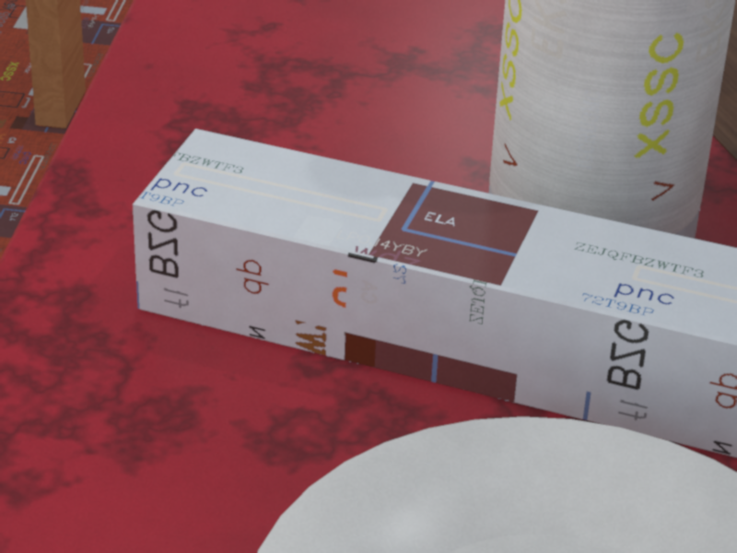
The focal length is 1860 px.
the camera and point (459, 72) more than 32 centimetres apart? Yes or no?

Yes

Report the depth value at point (195, 406). A rough figure will do. Spell it out.

Fifty-two centimetres

what is distance of point (627, 251) to the camera
A rough figure will do. Spell it out.

Fifty-two centimetres

i need the depth for point (96, 416)
A rough figure will do. Spell it out.

Fifty-one centimetres

